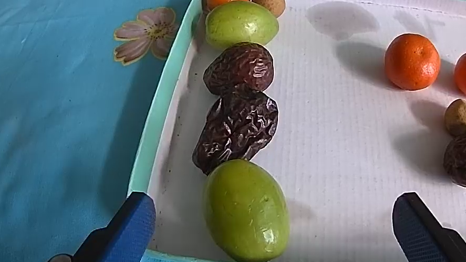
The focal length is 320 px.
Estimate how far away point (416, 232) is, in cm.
8.8
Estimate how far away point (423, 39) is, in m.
0.196
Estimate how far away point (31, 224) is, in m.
0.156
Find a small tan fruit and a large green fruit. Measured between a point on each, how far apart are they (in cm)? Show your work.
Small tan fruit: pixel (464, 117), depth: about 17.6 cm
Large green fruit: pixel (245, 212), depth: about 13.3 cm
Offset across the image: about 13.7 cm
Depth offset = 17.6 - 13.3 = 4.3 cm
Straight-line distance = sqrt(offset across the image^2 + depth offset^2) = sqrt(13.7^2 + 4.3^2) = 14.4 cm
